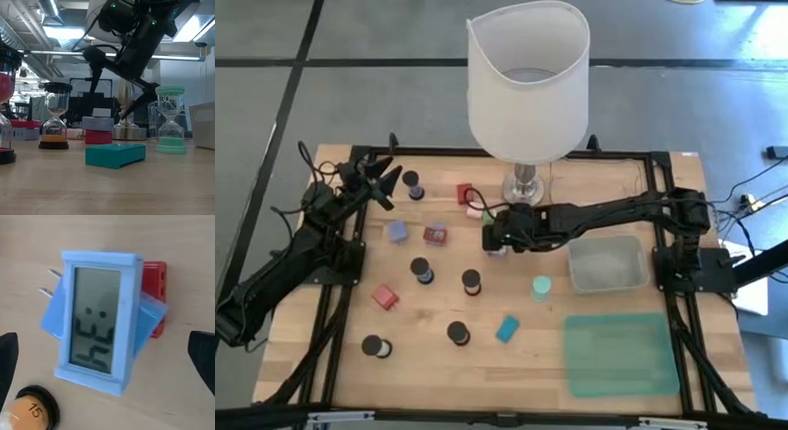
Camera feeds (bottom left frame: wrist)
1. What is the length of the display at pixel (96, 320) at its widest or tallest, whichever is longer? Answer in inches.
It measures roughly 1.8in.
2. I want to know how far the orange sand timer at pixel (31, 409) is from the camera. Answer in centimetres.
19.8cm from the camera.
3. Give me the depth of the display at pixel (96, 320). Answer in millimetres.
The camera is 113mm from the display at pixel (96, 320).
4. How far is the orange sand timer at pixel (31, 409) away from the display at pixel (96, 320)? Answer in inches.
Somewhere around 4.9in.
